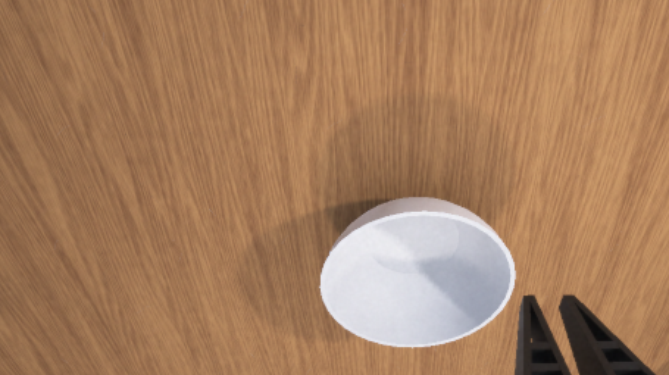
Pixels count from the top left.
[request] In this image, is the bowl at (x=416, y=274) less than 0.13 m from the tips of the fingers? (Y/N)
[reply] N
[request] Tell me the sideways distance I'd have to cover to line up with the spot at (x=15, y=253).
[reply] Best guess: 0.31 m to the left.
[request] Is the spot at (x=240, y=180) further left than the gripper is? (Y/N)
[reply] Y
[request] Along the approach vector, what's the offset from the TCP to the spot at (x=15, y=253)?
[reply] 0.16 m ahead.
